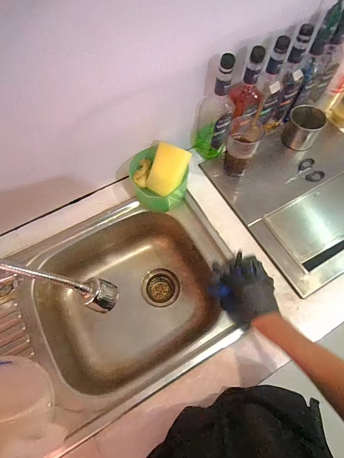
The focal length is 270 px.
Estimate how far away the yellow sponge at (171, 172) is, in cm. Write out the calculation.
Opposite edges: (176, 146), (159, 195)
True size ~ 13.1 cm
Apparent size = sqrt((176 - 159)**2 + (195 - 146)**2) = 52 px
Depth = focal length * true size / apparent size = 270 * 13.1 / 52 = 68.0 cm
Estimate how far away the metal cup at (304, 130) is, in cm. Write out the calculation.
Opposite edges: (313, 106), (292, 149)
True size ~ 13.7 cm
Apparent size = sqrt((313 - 292)**2 + (149 - 106)**2) = 48 px
Depth = focal length * true size / apparent size = 270 * 13.7 / 48 = 77.1 cm
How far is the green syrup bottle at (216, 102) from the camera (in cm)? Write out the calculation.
Opposite edges: (232, 53), (203, 158)
True size ~ 27.3 cm
Apparent size = sqrt((232 - 203)**2 + (158 - 53)**2) = 109 px
Depth = focal length * true size / apparent size = 270 * 27.3 / 109 = 67.6 cm
